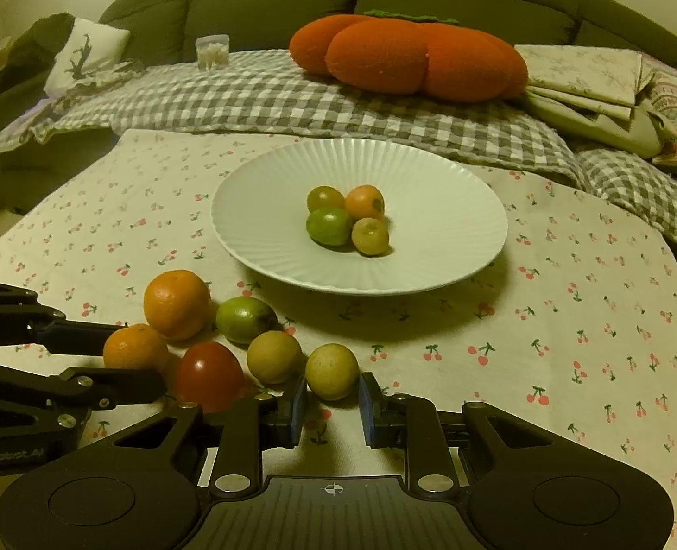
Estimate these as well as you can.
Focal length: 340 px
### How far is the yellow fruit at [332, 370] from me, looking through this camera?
Its depth is about 13.5 centimeters.

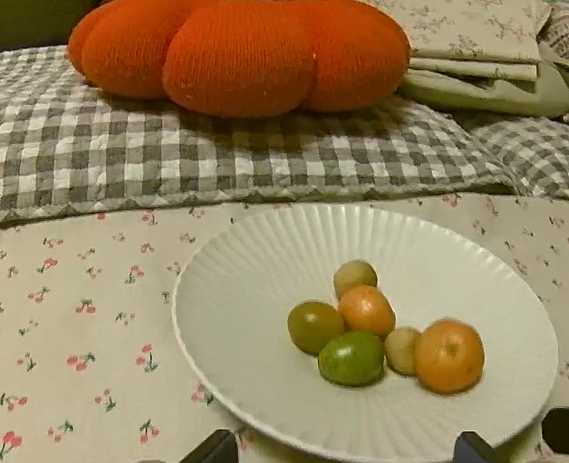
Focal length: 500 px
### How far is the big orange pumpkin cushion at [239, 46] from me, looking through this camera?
Its depth is about 39.5 centimeters.

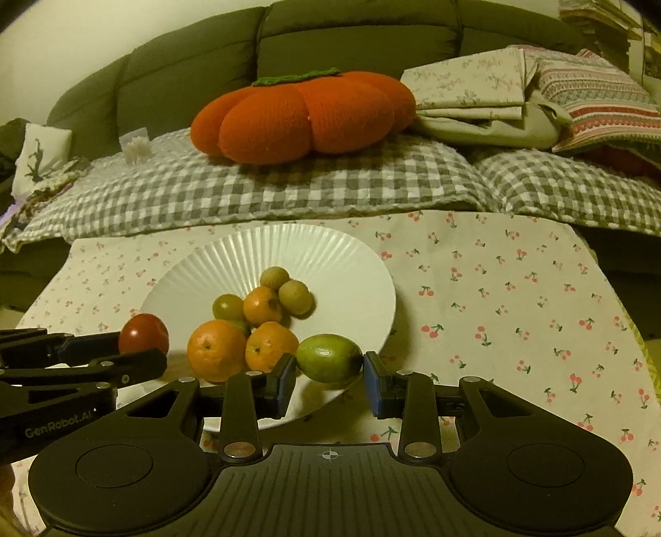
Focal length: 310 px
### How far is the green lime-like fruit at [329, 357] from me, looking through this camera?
Its depth is about 13.3 centimeters.

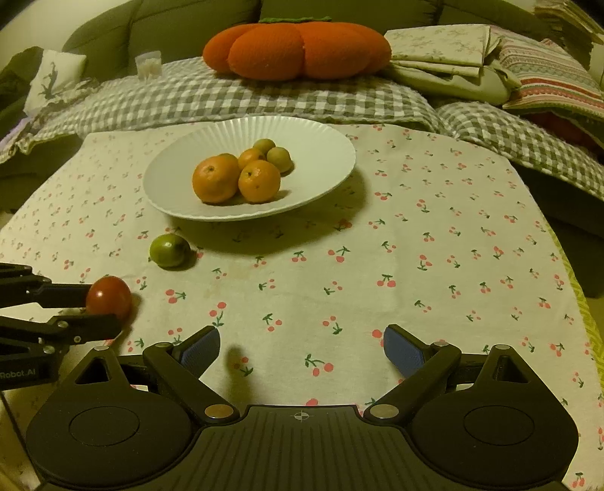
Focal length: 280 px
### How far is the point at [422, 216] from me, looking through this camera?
Its depth is about 25.3 centimeters.

